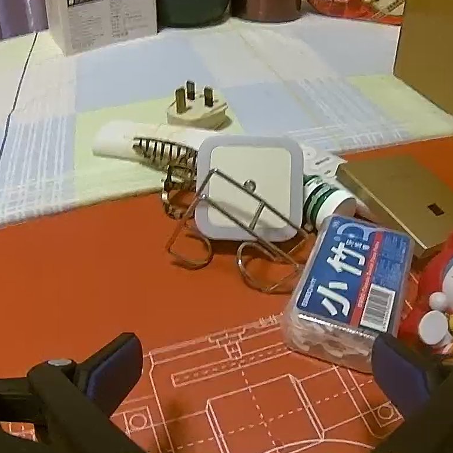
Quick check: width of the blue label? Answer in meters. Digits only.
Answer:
0.051
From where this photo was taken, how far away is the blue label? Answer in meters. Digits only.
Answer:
0.224
